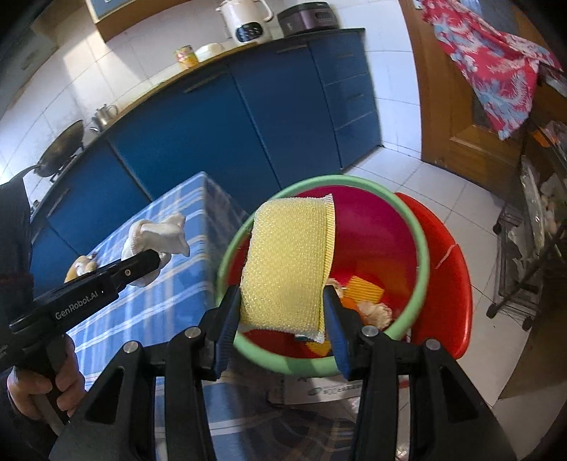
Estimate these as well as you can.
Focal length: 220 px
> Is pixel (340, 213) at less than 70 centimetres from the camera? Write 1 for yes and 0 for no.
1
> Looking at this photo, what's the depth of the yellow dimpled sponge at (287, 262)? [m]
It's 0.120 metres away.
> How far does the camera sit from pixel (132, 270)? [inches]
Maybe 5.3 inches.
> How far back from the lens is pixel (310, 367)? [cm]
Pixel (310, 367) sits about 14.6 centimetres away.
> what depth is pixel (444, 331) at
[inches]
About 7.5 inches.
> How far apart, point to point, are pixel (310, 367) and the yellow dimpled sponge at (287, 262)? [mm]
About 93 millimetres.
